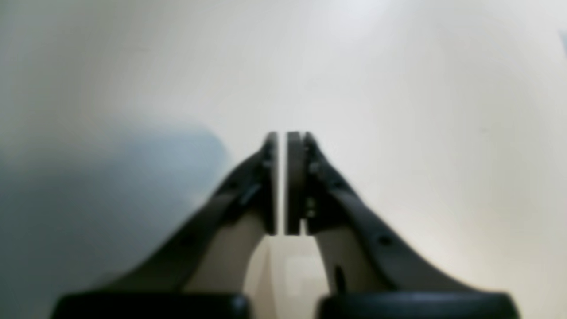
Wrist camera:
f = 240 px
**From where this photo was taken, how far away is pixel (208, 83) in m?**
The z-distance from the camera to pixel (208, 83) is 0.161 meters.

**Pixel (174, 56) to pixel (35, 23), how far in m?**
The actual distance between pixel (174, 56) and pixel (35, 23) is close to 0.096 meters.

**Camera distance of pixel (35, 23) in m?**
The camera sees pixel (35, 23) at a depth of 0.158 meters.

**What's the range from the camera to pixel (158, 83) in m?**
Pixel (158, 83) sits 0.157 meters from the camera.

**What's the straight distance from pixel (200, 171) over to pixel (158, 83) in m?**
From pixel (200, 171) to pixel (158, 83) it is 0.066 meters.

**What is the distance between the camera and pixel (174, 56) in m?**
From the lens, pixel (174, 56) is about 0.163 meters away.

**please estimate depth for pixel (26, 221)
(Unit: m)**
Relative to the camera, pixel (26, 221) sits at a depth of 0.130 meters.

